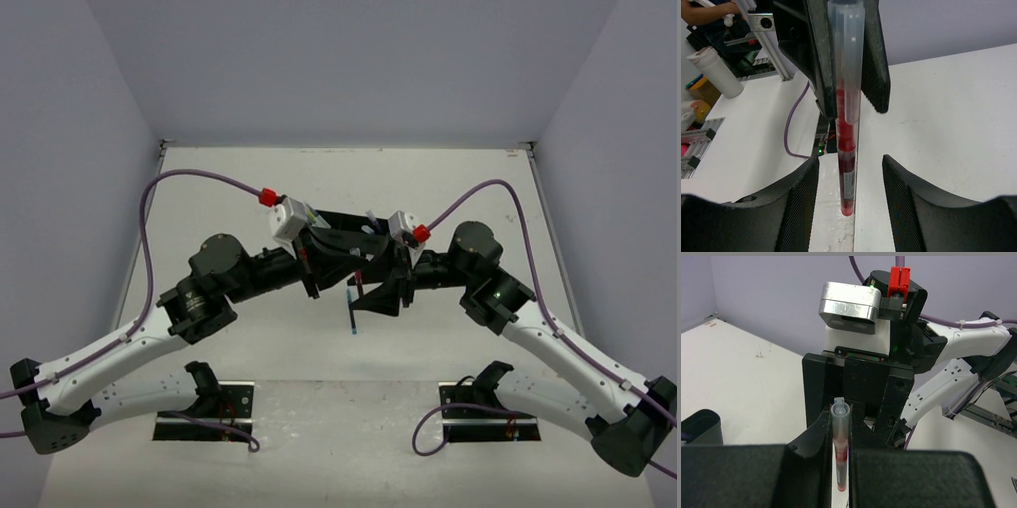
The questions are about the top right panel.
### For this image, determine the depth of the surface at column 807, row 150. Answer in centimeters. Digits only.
56.2

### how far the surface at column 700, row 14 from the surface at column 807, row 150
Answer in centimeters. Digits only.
133.3

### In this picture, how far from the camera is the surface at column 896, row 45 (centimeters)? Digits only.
70.1

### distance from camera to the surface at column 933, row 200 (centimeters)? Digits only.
6.6

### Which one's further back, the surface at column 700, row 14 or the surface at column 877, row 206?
surface at column 700, row 14

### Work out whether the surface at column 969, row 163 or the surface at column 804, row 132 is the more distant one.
surface at column 804, row 132

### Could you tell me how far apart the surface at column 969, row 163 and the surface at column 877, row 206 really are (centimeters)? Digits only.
21.7

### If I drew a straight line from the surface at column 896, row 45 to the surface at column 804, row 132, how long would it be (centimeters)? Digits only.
42.6

